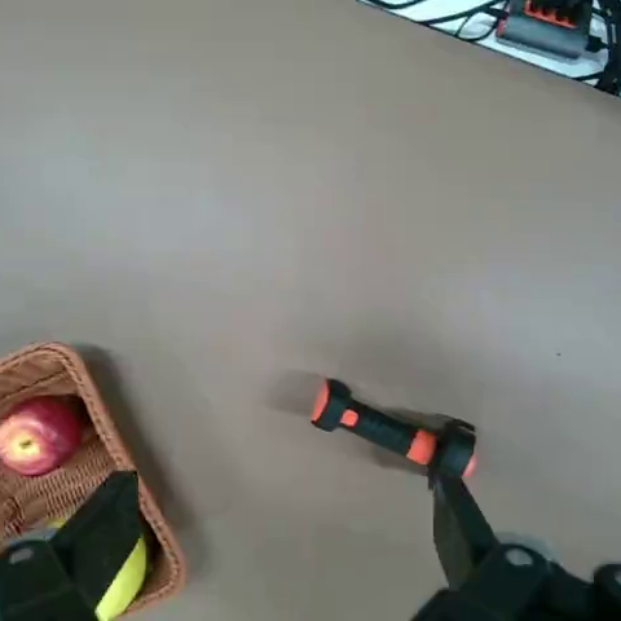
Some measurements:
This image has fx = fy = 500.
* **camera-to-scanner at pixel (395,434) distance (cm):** 50.5
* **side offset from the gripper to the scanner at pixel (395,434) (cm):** right by 8.2
